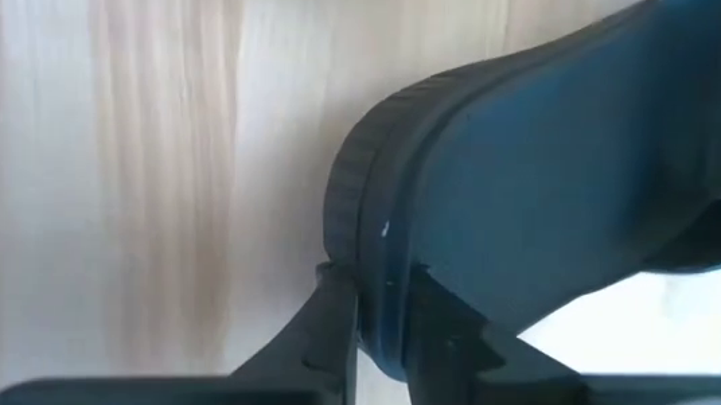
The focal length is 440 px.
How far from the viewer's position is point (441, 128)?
0.328 ft

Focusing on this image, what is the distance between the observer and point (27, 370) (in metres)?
0.09

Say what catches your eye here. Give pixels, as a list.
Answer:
- black slide (546, 174)

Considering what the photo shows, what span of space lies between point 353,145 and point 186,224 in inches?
1.73

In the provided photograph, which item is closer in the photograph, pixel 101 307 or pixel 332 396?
pixel 332 396

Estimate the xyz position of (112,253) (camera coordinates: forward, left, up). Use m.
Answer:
(0.094, 0.055, -0.011)

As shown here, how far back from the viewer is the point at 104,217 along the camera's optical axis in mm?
93

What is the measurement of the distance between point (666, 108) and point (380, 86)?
0.11 m

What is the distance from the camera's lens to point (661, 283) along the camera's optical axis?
211mm

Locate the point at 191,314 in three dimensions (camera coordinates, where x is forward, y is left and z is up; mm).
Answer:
(105, 41, -27)

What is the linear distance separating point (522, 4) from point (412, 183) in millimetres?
103

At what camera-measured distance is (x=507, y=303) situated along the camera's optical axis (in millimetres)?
131

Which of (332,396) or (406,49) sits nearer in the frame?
(332,396)

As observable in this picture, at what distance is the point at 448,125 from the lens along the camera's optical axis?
101mm

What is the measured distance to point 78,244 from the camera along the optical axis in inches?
3.58

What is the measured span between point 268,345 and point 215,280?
51mm

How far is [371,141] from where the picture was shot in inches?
4.04
